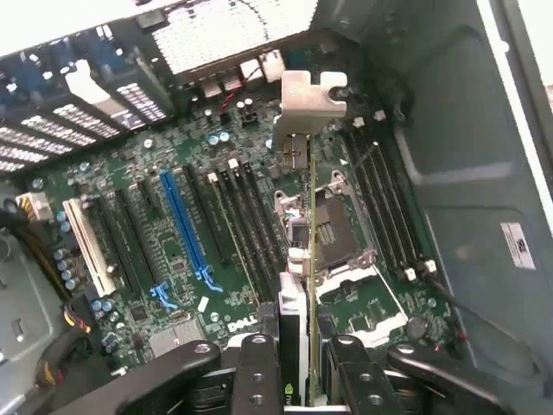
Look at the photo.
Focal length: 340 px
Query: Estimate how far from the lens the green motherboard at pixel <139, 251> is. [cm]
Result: I'd estimate 29.5 centimetres.
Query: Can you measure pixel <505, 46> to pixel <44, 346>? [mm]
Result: approx 354 millimetres
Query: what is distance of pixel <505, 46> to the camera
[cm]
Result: 16.7 centimetres or so.
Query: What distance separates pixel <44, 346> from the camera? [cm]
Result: I'd estimate 25.5 centimetres.
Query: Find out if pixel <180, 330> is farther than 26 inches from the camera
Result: no
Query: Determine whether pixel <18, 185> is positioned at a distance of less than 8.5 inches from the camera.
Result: no
